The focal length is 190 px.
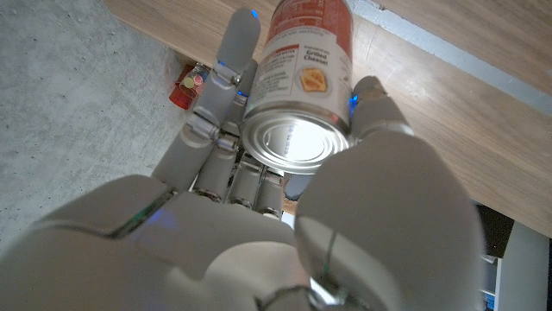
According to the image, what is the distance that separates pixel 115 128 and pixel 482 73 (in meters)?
0.772

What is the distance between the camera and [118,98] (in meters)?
0.520

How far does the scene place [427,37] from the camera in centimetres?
21.1

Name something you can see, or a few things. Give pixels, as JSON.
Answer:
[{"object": "soup can", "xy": [298, 86]}]

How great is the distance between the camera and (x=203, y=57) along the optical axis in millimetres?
406

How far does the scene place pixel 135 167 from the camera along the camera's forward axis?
73.8 centimetres

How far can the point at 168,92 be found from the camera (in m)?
0.738

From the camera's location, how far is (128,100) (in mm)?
556

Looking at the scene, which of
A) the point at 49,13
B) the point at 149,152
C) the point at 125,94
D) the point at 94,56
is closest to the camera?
the point at 49,13

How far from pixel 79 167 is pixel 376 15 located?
688mm

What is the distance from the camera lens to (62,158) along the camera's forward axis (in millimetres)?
434

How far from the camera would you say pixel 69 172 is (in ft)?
1.522

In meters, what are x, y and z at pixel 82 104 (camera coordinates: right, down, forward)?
(-0.426, -0.114, 0.428)

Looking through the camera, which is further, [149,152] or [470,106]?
[149,152]

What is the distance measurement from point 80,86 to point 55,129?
9.4 cm

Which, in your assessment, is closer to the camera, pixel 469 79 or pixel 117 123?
pixel 469 79

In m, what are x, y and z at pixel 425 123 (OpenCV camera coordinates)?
(0.263, -0.057, 0.327)

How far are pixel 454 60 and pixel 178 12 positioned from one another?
1.311 ft
